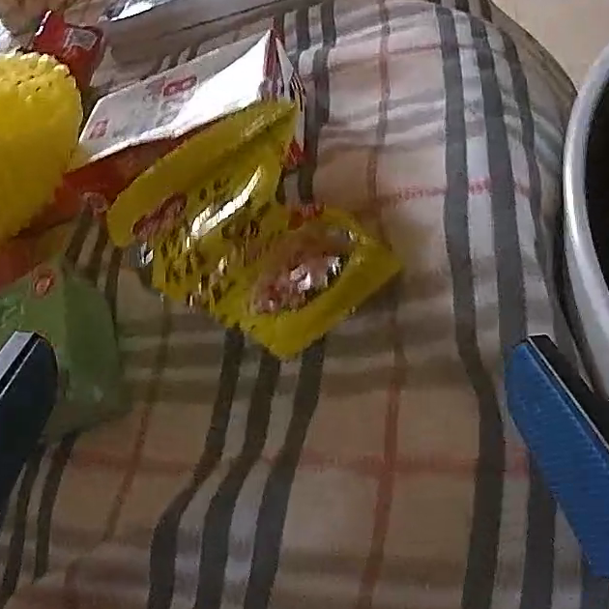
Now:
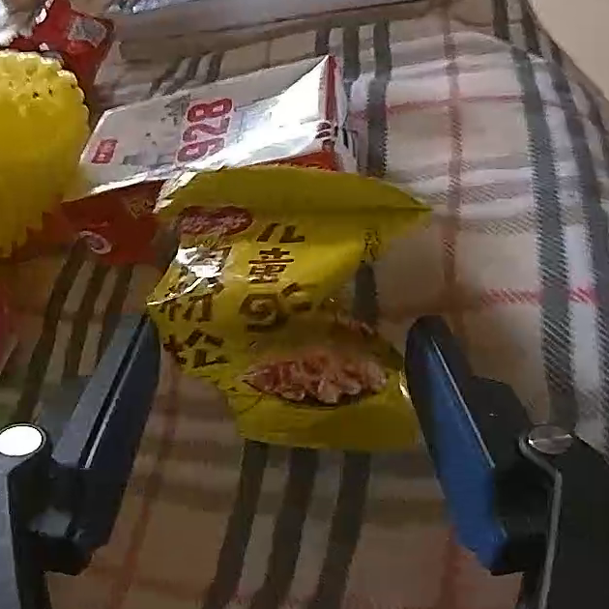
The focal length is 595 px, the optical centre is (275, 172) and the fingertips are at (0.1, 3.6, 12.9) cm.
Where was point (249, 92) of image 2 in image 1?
[210, 67]
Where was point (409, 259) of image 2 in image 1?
[340, 178]
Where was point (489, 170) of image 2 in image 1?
[410, 105]
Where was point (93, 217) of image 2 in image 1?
[92, 181]
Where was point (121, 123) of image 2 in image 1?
[111, 106]
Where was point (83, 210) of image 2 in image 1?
[84, 177]
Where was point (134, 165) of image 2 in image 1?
[122, 136]
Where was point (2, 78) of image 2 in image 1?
[10, 75]
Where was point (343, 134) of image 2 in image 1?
[290, 93]
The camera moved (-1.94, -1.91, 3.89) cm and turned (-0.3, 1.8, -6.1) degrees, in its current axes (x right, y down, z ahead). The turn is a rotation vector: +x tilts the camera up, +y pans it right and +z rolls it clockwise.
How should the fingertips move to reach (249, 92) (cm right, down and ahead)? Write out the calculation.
In image 1: (210, 67)
Lens distortion: small
Without the rotation = (210, 67) rotated by (0.3, -1.8, 6.1) degrees = (203, 56)
Shift in x = 203 - 249 = -46 px
Pixels from centre = 203 - 275 = -72 px
Depth = (focal length * move right - pixels from centre * move ahead) / shift = (595 * (-1.94) - (-72) * 3.89) / (-46) = (-1154.3 - (-280.08)) / (-46) = -874.22 / (-46) = 19.0 cm
Right of the camera = (x - centre x) * depth / focal length = (249 - 275) * 19.0 / 595 = -0.8 cm
Down from the camera = (y - centre y) * depth / focal length = (92 - 172) * 19.0 / 595 = -2.6 cm
From the fingertips = (right, down, depth) - fingertips = (-0.8, -2.6, 19.0) - (0.1, 3.6, 12.9) = (-0.9, -6.2, 6.1) cm
Would the fingertips close on that exact spot? no
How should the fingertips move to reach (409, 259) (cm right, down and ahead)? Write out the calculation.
In image 1: (340, 178)
Lens distortion: small
Without the rotation = (340, 178) rotated by (0.3, -1.8, 6.1) degrees = (320, 181)
Shift in x = 320 - 409 = -89 px
Pixels from centre = 320 - 275 = 45 px
Depth = (focal length * move right - pixels from centre * move ahead) / shift = (595 * (-1.94) - 45 * 3.89) / (-89) = (-1154.3 - 175.05) / (-89) = -1329.35 / (-89) = 14.9 cm
Right of the camera = (x - centre x) * depth / focal length = (409 - 275) * 14.9 / 595 = 3.4 cm
Down from the camera = (y - centre y) * depth / focal length = (259 - 172) * 14.9 / 595 = 2.2 cm
From the fingertips = (right, down, depth) - fingertips = (3.4, 2.2, 14.9) - (0.1, 3.6, 12.9) = (3.3, -1.4, 2.0) cm
Would the fingertips close on that exact spot? no
